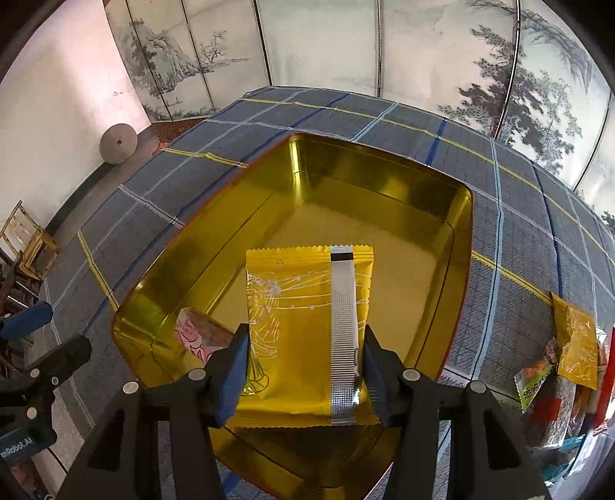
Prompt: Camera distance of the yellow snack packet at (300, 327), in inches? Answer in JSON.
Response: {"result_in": 4.3}

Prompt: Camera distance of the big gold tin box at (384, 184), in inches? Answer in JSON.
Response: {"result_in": 7.9}

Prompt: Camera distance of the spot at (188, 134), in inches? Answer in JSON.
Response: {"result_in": 14.3}

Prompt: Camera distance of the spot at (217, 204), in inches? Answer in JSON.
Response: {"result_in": 6.5}

